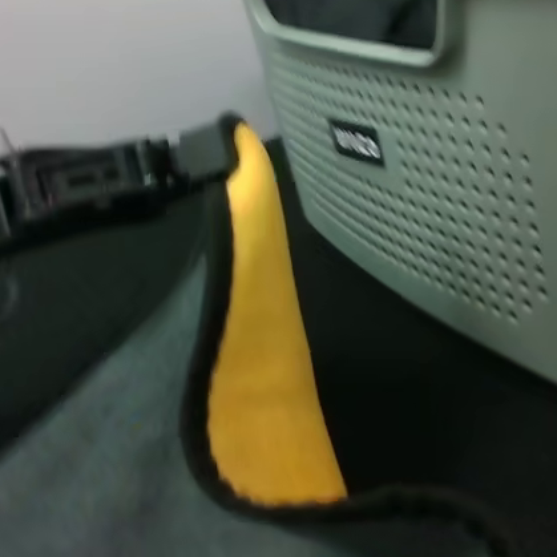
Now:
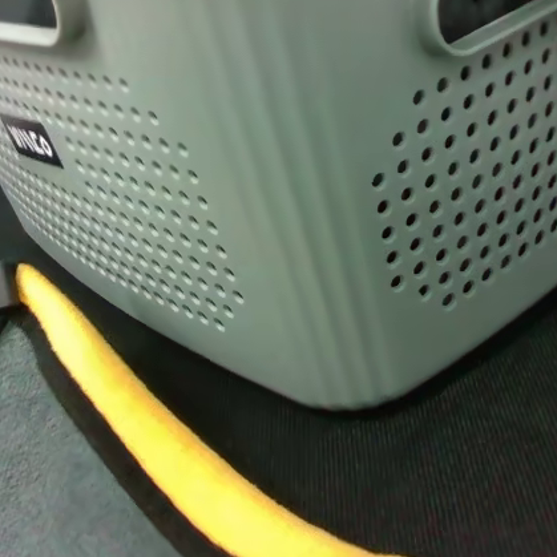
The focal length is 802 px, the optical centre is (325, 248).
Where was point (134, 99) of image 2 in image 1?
[487, 114]
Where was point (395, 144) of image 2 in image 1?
out of view
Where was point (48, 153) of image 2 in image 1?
[374, 155]
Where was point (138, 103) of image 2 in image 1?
[489, 117]
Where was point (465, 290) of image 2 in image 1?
out of view
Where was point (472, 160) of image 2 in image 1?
out of view
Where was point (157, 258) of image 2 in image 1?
[462, 253]
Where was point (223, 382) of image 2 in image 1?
[502, 370]
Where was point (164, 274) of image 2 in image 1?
[465, 268]
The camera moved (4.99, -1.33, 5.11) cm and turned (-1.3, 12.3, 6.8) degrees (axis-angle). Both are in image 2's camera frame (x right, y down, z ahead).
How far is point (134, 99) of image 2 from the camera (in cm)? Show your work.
In image 1: (487, 114)
Lens distortion: small
Without the rotation = (487, 114) rotated by (1.3, -12.3, -6.8) degrees = (296, 90)
Disparity in x = 296 - 134 = 162 px
Pixels from centre = 296 - 325 = -29 px
Depth = (focal length × move right - pixels from centre × move ahead) / disparity = (802 × 4.99 - (-29) × 5.11) / 162 = (4001.98 - (-148.19)) / 162 = 4150.17 / 162 = 25.6 cm
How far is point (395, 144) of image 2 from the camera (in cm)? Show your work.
In image 1: out of view, so can't triangulate
Estimated depth ≈ 25.3 cm
